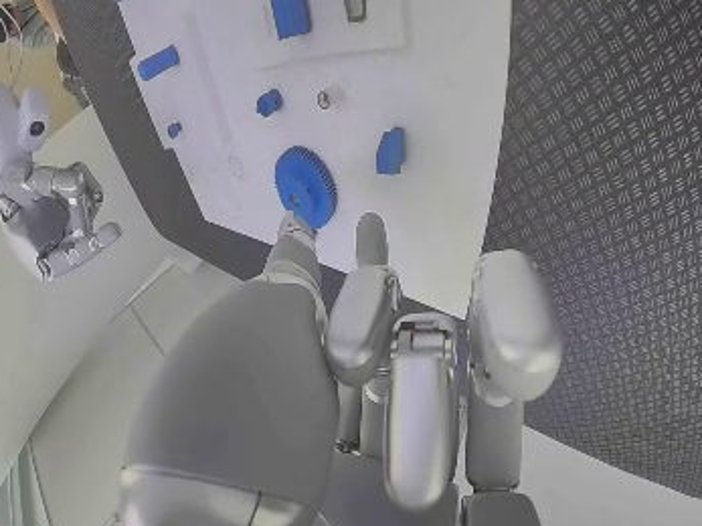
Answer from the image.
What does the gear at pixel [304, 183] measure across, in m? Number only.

0.059

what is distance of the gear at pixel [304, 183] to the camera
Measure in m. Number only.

0.213

